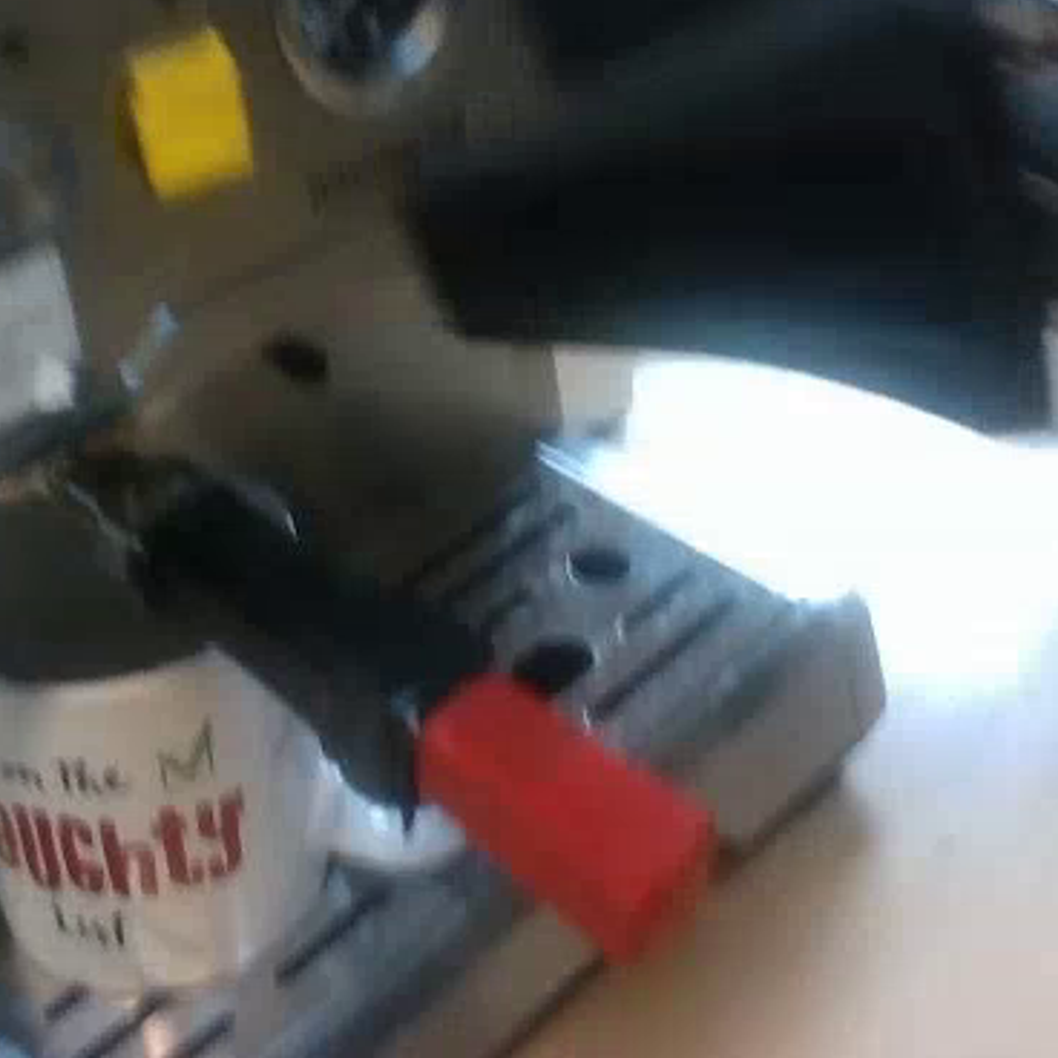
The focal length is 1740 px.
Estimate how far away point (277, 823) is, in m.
0.39
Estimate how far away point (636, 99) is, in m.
0.19
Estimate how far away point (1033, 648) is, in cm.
56.4
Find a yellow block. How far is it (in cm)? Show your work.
Location: (185, 110)
Edge pixels: (163, 41), (212, 188)
Size in pixels = √((212 - 163)² + (188 - 41)²) = 155 px
True size ≈ 2.4 cm
Distance = focal length × true size / size in pixels = 1740 × 2.4 / 155 = 26.9 cm
